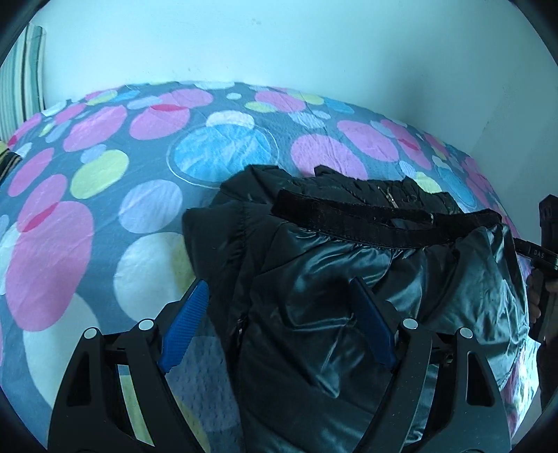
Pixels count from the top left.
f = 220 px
viewer distance to the black puffer jacket at pixel (349,271): 0.129 m.
z offset point (446,190) from the dotted bedspread at pixel (104,167): 0.173 m.
closest between point (339,68) and point (182,105): Point (182,105).
farther one between point (243,186) and point (268,355): Point (243,186).
farther object (point (347,151) | point (381,78)): Point (381,78).
